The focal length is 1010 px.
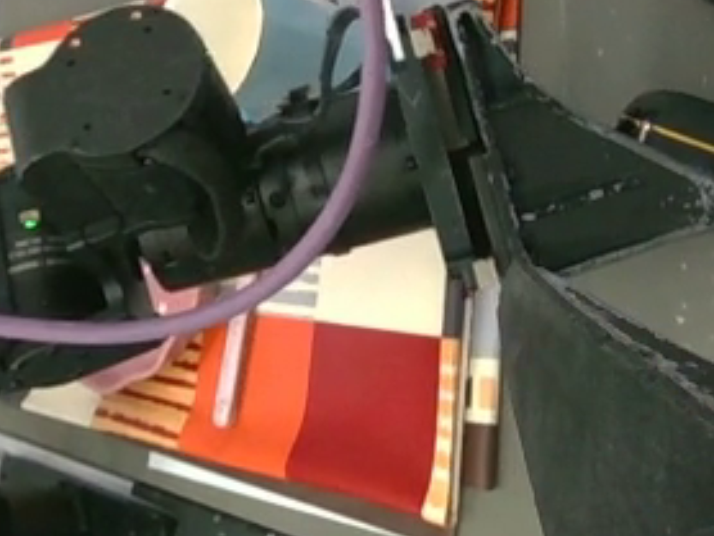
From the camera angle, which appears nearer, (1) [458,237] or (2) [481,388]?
(1) [458,237]

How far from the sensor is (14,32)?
2.733 feet

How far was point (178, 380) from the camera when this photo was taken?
0.624 meters

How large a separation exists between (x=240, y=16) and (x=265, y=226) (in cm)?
15.0

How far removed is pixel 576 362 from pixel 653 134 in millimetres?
267

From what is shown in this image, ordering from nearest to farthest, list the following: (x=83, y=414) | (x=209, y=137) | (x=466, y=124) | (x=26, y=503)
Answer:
(x=209, y=137) < (x=466, y=124) < (x=26, y=503) < (x=83, y=414)

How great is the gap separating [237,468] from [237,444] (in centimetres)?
1.3

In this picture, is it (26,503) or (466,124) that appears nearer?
(466,124)

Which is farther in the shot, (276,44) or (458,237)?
(276,44)

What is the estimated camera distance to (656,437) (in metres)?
0.105

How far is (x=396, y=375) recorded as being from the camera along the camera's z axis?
1.685ft

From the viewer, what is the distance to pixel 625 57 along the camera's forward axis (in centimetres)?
45.7

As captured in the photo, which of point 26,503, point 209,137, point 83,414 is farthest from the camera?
point 83,414

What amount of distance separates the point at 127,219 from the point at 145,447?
0.338 m

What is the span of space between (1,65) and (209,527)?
0.449 metres

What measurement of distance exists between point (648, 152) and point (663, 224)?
0.025m

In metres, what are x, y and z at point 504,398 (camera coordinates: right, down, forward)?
(0.066, 0.058, 0.480)

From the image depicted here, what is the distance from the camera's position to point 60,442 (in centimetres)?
70.2

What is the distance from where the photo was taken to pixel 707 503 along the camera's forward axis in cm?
9.6

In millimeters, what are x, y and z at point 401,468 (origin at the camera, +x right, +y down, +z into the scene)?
(20, 94, 500)

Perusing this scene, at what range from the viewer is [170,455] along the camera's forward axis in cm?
62.3

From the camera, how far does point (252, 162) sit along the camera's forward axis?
0.348 m

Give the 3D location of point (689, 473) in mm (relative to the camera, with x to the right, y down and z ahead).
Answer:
(30, 18, 99)
